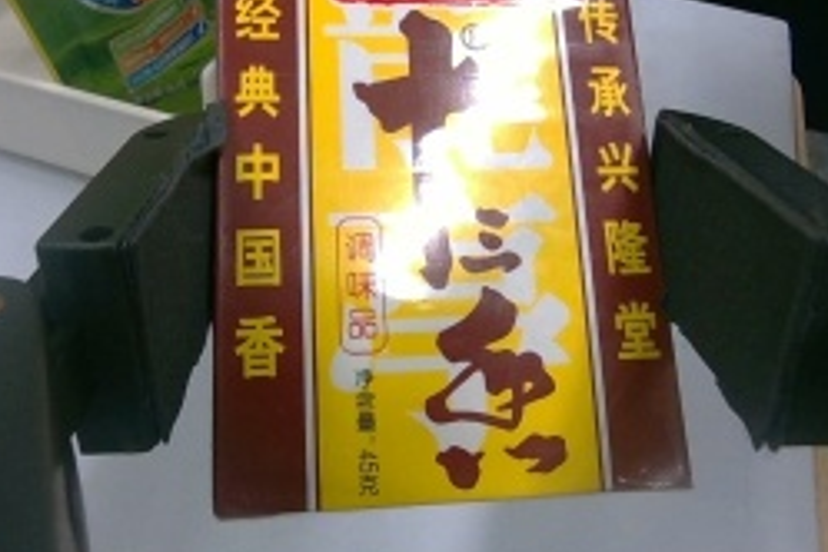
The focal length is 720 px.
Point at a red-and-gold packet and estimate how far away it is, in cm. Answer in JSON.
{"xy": [443, 357], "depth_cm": 8.2}
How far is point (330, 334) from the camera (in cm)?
8.1
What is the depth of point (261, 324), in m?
0.081
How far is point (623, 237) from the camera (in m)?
0.088
